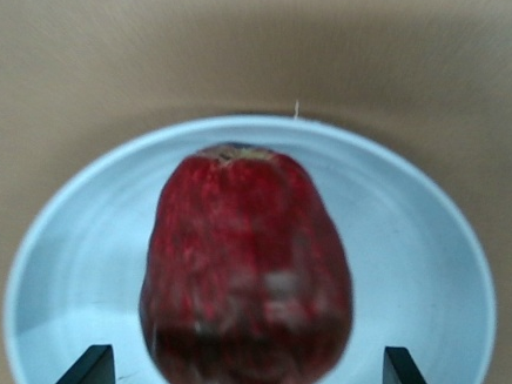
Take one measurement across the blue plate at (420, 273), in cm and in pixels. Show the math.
True size ≈ 19.2 cm
Edge pixels: (6, 296), (493, 296)
Size in pixels = 493 - 6 = 487 px
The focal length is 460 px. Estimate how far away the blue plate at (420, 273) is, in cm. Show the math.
Distance = focal length × true size / size in pixels = 460 × 19.2 / 487 = 18.1 cm
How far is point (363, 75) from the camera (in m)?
0.175
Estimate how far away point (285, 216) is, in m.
0.116
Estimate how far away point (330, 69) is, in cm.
17.4
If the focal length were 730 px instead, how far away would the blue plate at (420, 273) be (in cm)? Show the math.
Distance = focal length × true size / size in pixels = 730 × 19.2 / 487 = 28.8 cm
